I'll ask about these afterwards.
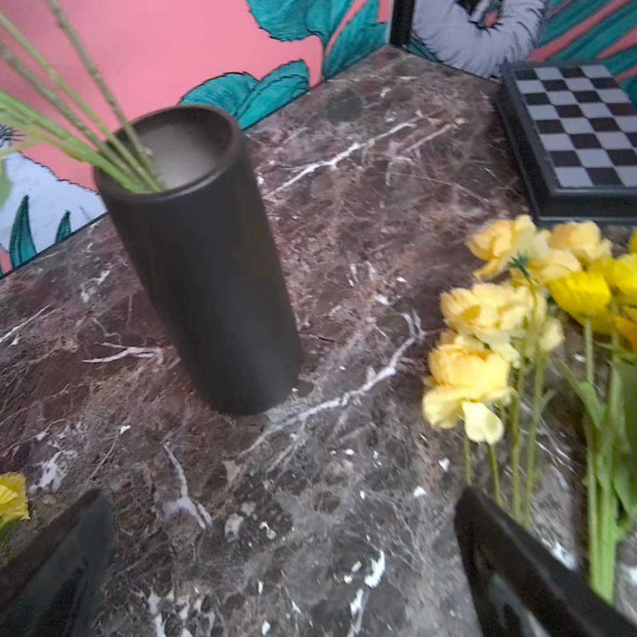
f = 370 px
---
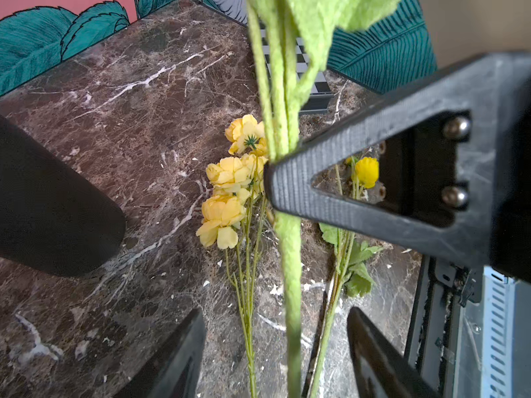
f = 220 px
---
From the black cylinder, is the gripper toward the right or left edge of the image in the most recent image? right
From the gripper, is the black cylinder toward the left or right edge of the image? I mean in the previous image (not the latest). left
